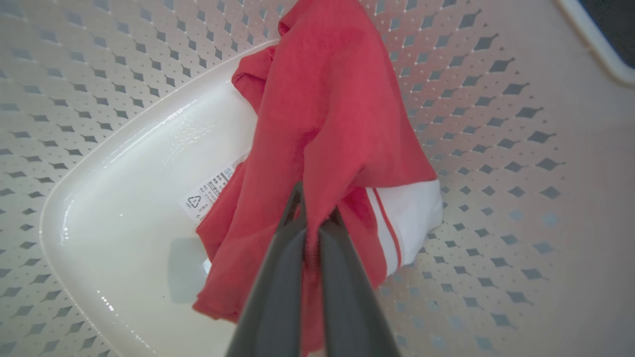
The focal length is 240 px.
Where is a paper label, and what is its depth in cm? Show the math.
Pixel: (210, 191)
Opposite edges: (188, 214), (230, 164)
Span in the image = sqrt((230 - 188)^2 + (214 - 164)^2) = 65 px
Real span: about 4.9 cm
Distance = focal length * real span / span in the image = 240 * 4.9 / 65 = 18.1 cm
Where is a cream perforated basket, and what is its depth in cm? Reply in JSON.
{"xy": [495, 124], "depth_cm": 11.3}
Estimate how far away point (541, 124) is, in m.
0.097
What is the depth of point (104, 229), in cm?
17.3
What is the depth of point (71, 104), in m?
0.124
